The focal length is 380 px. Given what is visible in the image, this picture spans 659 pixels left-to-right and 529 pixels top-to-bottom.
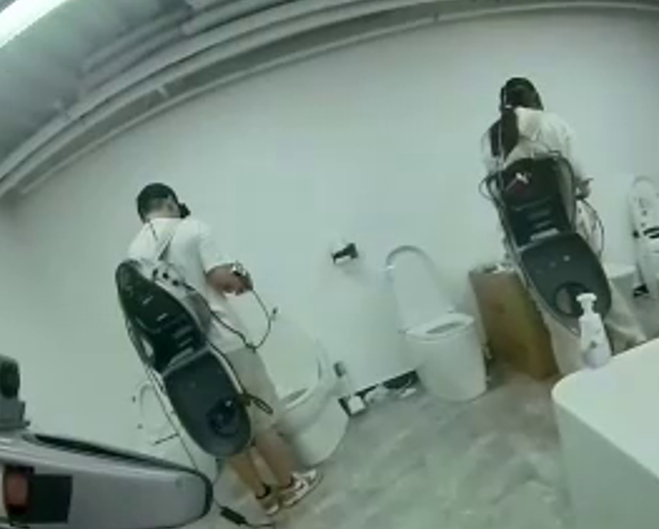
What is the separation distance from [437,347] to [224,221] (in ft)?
5.364

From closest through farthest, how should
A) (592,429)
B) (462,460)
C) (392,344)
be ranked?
1. (592,429)
2. (462,460)
3. (392,344)

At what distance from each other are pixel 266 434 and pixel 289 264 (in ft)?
4.046

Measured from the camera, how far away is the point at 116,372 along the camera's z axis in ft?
8.892

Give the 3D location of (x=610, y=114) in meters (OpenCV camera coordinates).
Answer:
(2.076, -1.368, 2.586)

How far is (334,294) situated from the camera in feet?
8.722

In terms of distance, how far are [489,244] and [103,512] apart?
2.769 meters

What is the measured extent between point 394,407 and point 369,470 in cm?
70.2

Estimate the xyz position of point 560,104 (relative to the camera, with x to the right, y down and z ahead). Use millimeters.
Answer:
(1618, -1331, 2613)

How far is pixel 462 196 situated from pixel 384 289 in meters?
0.845

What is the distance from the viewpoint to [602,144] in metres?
2.584

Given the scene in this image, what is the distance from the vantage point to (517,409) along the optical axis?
1621 mm

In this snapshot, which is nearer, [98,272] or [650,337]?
[650,337]

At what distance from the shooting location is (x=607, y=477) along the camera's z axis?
0.451m

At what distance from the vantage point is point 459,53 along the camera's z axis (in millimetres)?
2656

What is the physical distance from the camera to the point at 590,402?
559 mm

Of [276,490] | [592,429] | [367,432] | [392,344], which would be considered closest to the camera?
[592,429]

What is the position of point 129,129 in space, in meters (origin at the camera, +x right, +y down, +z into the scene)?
(-1.412, -0.996, 2.778)

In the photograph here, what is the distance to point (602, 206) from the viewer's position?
8.429 ft

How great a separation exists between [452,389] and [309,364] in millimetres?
886

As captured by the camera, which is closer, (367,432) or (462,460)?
(462,460)

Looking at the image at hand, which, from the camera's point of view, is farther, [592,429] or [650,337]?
[650,337]

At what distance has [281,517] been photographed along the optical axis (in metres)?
1.544
